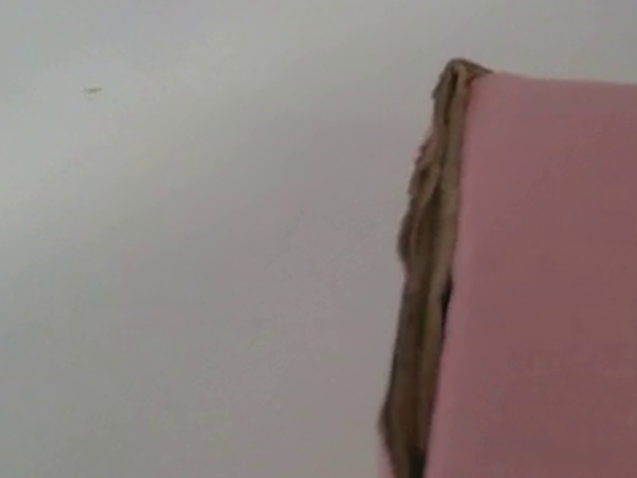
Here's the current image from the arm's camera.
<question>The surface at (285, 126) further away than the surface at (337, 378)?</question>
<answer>Yep</answer>
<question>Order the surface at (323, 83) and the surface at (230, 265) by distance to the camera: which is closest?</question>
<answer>The nearer one is the surface at (230, 265).</answer>
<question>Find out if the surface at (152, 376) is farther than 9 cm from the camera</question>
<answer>Yep</answer>
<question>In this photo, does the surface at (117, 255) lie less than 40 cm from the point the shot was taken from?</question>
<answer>Yep</answer>
